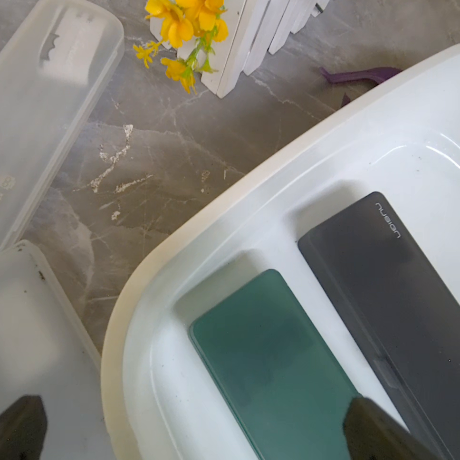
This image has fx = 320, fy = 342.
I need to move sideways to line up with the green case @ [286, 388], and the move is 58 millimeters right.
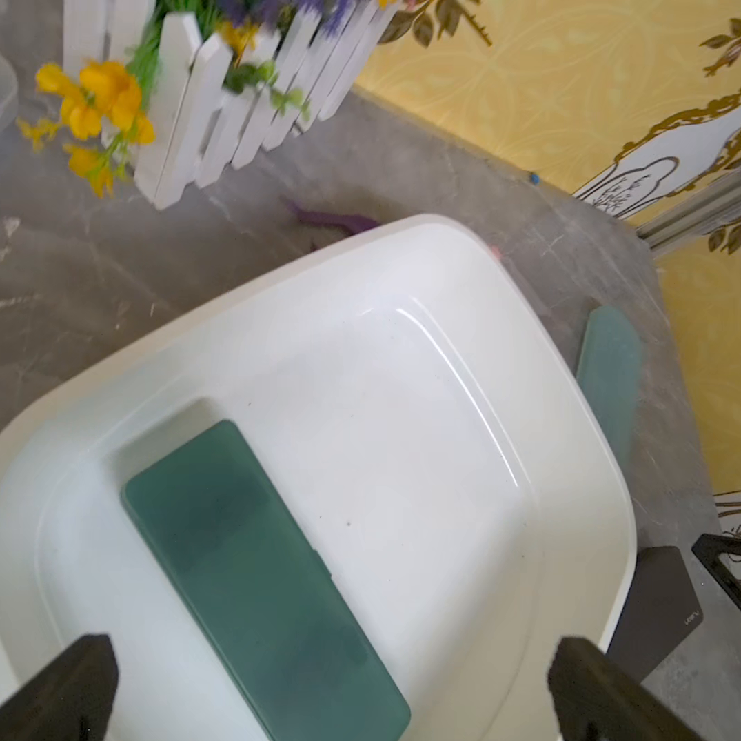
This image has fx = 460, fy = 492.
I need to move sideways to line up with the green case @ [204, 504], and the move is 64 millimeters left.
